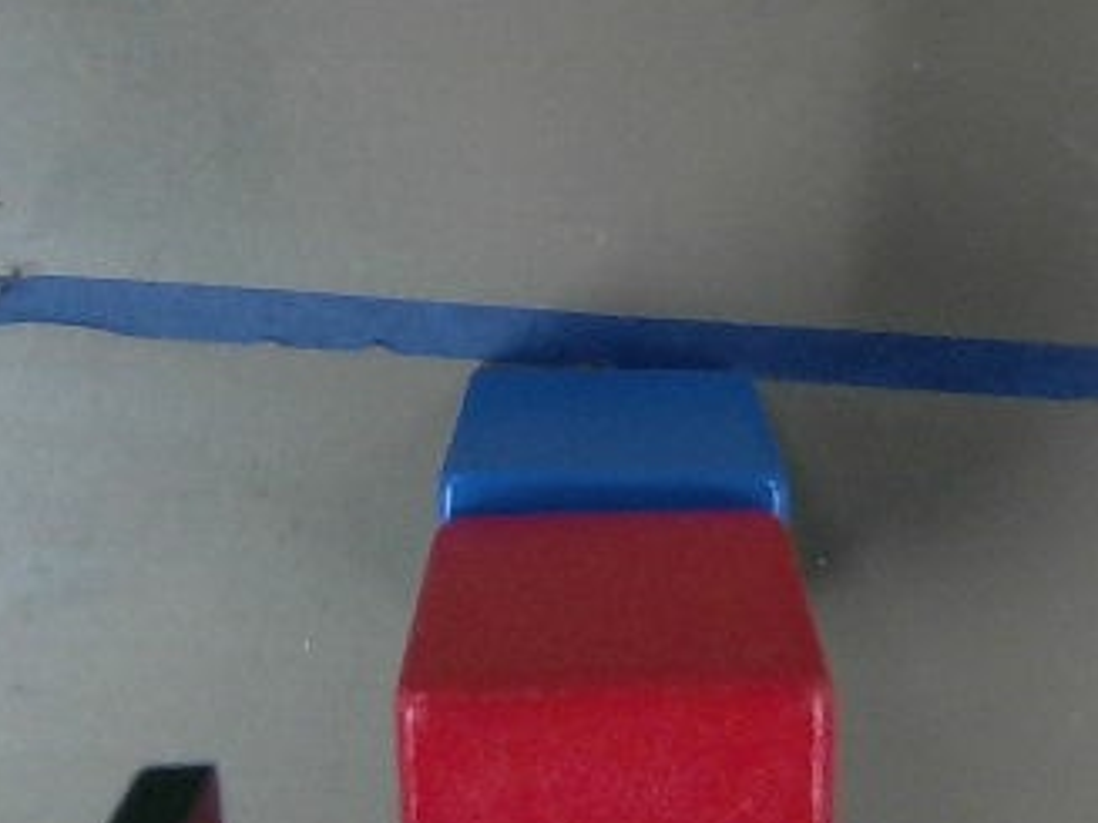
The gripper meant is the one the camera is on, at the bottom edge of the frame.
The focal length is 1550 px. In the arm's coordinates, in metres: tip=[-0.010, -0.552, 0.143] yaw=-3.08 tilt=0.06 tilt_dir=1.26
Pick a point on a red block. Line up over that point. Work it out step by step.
Red block: pixel (612, 680)
Where the gripper would land: (682, 734)
Offset right in the picture ≈ -0.008 m
Offset up in the picture ≈ 0.005 m
Picture right, in the arm's axes = (cos(yaw), sin(yaw)) = (cos(-3.08), sin(-3.08)) = (-0.998, -0.062)
Picture up, in the arm's axes = (-sin(yaw), cos(yaw)) = (0.062, -0.998)
Move = offset right × picture right + offset up × picture up = -0.008 × (-0.998, -0.062) + 0.005 × (0.062, -0.998) = (0.008, -0.004) m
Target = tip + move = (-0.010, -0.552) + (0.008, -0.004) = (-0.002, -0.556) m
Distance to move = √(0.008² + (-0.004)²) = 0.009 m
Already lined up (within 0.02 m)? 0.009 < 0.02, so yes
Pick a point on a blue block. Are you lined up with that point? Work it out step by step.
Blue block: pixel (552, 438)
Where the gripper would land: (682, 734)
Offset right in the picture ≈ -0.016 m
Offset up in the picture ≈ 0.017 m
Picture right, in the arm's axes = (cos(yaw), sin(yaw)) = (cos(-3.08), sin(-3.08)) = (-0.998, -0.062)
Picture up, in the arm's axes = (-sin(yaw), cos(yaw)) = (0.062, -0.998)
Move = offset right × picture right + offset up × picture up = -0.016 × (-0.998, -0.062) + 0.017 × (0.062, -0.998) = (0.017, -0.016) m
Target = tip + move = (-0.010, -0.552) + (0.017, -0.016) = (0.007, -0.568) m
Distance to move = √(0.017² + (-0.016)²) = 0.023 m
Lined up (within 0.02 m)? 0.023 ≥ 0.02, so no
